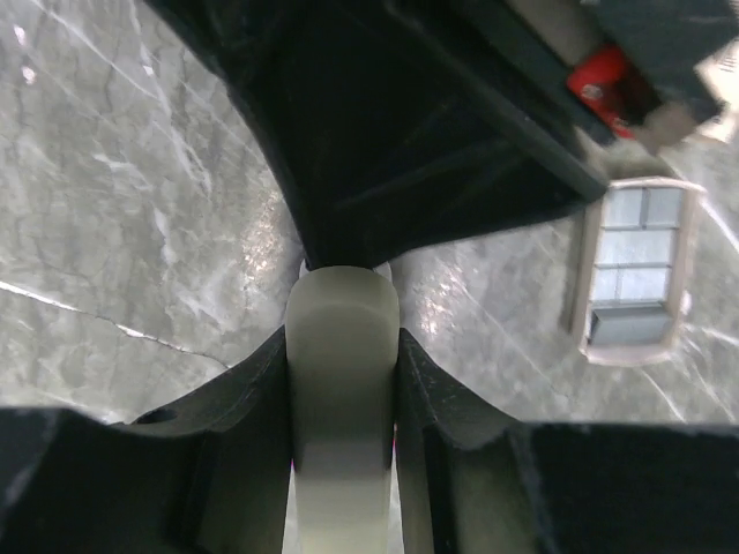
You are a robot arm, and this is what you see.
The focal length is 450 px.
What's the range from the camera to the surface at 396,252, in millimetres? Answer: 113 mm
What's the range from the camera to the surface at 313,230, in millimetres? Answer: 105 mm
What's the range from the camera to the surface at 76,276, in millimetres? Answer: 151 mm
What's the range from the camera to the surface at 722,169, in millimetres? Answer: 147 mm
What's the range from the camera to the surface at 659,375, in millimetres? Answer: 168 mm
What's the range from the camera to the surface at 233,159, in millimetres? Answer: 142 mm
